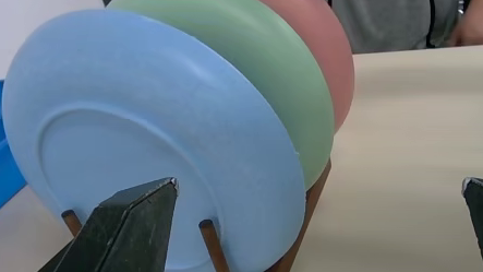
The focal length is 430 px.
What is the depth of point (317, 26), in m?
0.301
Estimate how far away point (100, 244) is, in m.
0.068
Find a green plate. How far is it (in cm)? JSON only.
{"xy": [210, 10], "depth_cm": 24.3}
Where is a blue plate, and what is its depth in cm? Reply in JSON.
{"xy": [118, 101], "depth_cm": 20.1}
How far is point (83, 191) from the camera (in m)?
0.252
